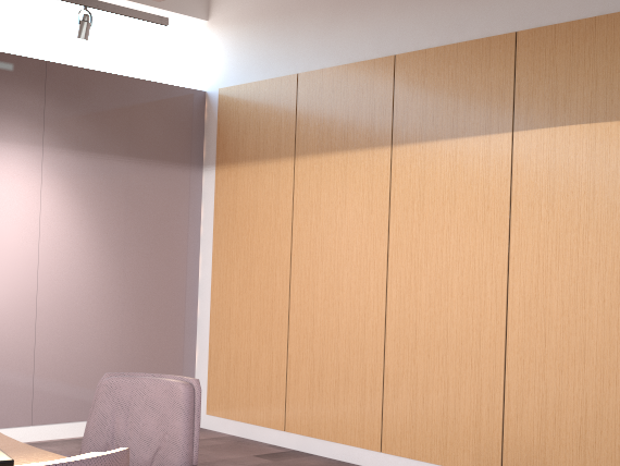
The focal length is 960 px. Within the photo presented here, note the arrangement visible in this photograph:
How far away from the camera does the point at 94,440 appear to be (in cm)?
408

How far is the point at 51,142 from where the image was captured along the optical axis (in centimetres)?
786

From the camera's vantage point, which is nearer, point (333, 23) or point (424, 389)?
point (424, 389)

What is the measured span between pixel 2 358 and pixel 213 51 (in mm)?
3270

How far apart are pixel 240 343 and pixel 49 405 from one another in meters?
1.63

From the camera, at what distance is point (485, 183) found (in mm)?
6408

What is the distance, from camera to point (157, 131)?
8.52 m

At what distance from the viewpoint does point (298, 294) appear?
7.75 m

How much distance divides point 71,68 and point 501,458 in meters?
4.61

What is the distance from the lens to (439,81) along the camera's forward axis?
266 inches

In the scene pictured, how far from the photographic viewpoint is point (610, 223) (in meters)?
5.69

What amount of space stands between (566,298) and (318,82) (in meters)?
2.87

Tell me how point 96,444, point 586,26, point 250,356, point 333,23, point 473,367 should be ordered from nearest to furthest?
point 96,444 → point 586,26 → point 473,367 → point 333,23 → point 250,356

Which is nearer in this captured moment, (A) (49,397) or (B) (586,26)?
(B) (586,26)

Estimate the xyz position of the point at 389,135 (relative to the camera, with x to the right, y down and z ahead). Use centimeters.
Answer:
(59, -71, 710)

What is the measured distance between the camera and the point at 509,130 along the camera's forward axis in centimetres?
629

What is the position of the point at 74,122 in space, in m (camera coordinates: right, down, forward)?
(-1.92, -0.90, 8.00)

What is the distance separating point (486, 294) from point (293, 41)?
2887mm

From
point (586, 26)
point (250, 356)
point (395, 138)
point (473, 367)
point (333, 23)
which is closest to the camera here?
point (586, 26)

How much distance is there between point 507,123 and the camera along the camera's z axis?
20.7 feet

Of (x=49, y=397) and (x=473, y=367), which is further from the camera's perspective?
(x=49, y=397)

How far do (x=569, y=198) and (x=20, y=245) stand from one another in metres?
4.27

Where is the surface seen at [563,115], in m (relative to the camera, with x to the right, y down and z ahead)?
(1.58, -0.73, 5.98)
